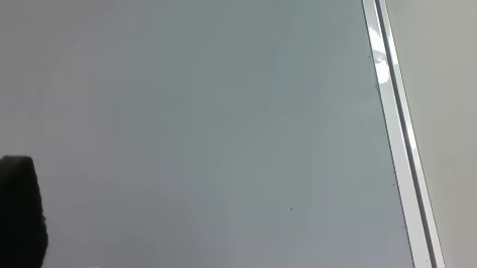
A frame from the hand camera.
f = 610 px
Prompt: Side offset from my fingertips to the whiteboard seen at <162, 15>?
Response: Left: 3.5 inches.

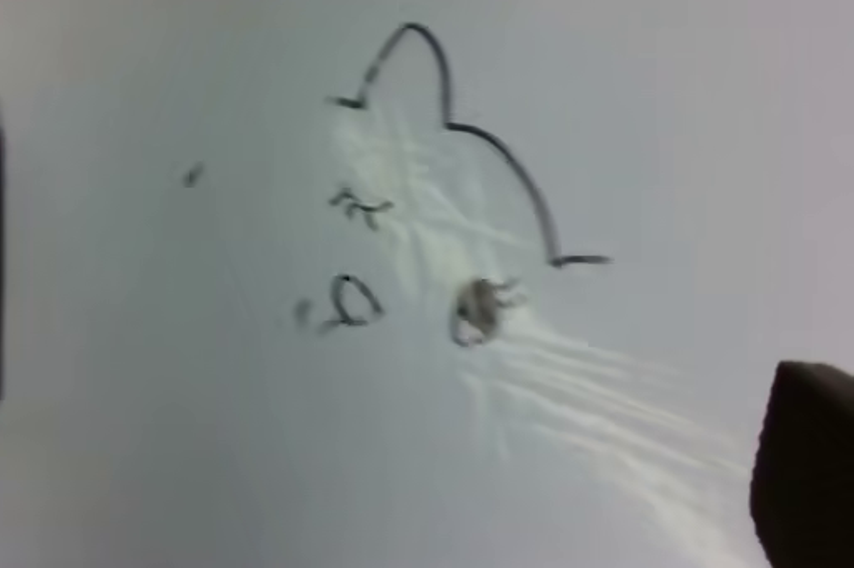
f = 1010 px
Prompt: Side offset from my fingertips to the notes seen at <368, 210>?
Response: Right: 0.7 inches.

